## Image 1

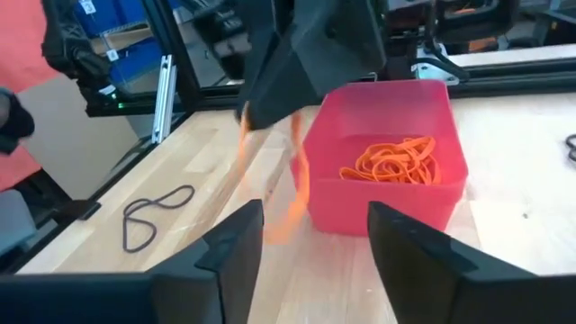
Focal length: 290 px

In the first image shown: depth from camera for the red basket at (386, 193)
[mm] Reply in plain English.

About 206 mm.

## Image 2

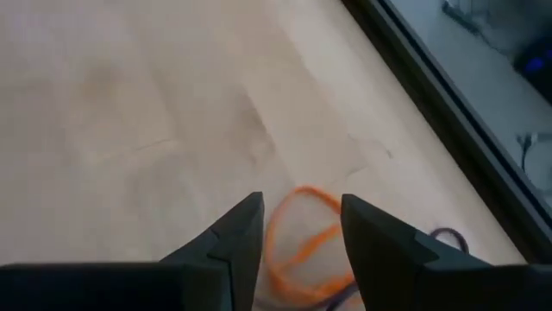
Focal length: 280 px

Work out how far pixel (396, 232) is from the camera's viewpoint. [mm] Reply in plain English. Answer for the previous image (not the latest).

Close to 83 mm.

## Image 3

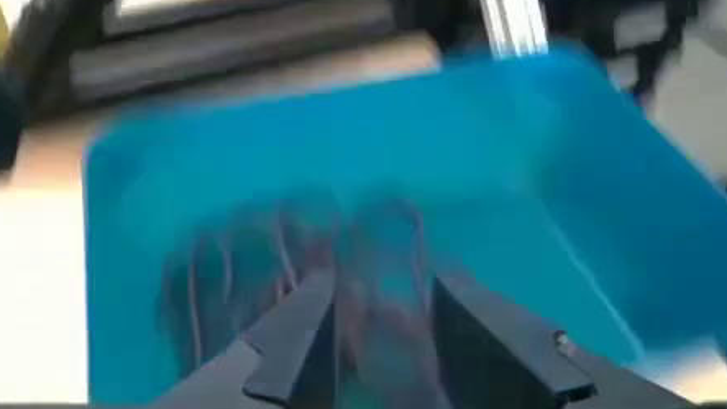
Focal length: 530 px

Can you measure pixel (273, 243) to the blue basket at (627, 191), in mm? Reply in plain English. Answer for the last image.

Around 138 mm.

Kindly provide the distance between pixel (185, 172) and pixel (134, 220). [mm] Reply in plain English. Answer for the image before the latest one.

About 32 mm, straight-line.

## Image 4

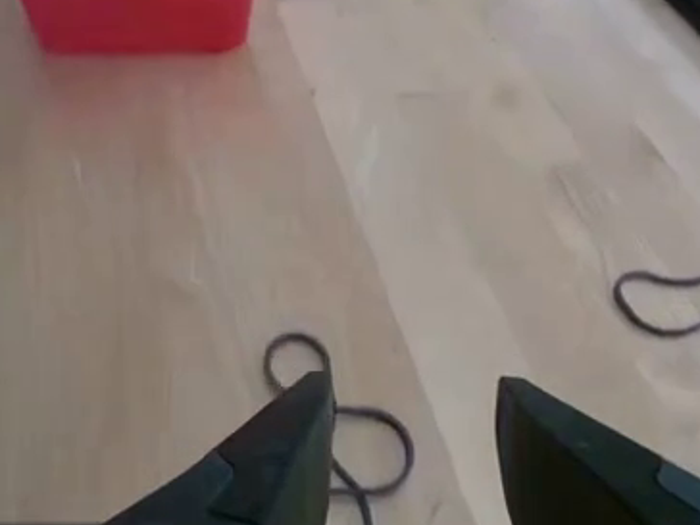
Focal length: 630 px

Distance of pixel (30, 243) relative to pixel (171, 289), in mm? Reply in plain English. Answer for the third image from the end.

It's about 124 mm.

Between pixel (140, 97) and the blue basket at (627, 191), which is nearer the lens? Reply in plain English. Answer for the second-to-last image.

the blue basket at (627, 191)

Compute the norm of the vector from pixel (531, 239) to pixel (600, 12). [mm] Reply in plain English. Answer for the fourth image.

They're about 250 mm apart.

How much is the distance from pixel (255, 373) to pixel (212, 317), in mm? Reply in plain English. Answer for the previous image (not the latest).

Around 140 mm.

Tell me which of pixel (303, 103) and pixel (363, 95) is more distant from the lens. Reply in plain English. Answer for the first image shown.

Pixel (363, 95) is further.

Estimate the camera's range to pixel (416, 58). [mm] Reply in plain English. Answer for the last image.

About 382 mm from the camera.

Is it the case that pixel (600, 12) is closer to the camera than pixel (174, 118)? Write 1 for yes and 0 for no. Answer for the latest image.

0

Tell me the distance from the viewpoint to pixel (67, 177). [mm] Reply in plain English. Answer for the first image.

The camera is 1724 mm from pixel (67, 177).

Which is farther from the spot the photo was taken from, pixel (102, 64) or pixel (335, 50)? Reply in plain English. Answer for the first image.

It's pixel (102, 64).

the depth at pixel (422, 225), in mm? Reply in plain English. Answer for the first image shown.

I'd say 85 mm.

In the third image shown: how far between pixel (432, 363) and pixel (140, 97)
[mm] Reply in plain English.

That's roughly 194 mm.

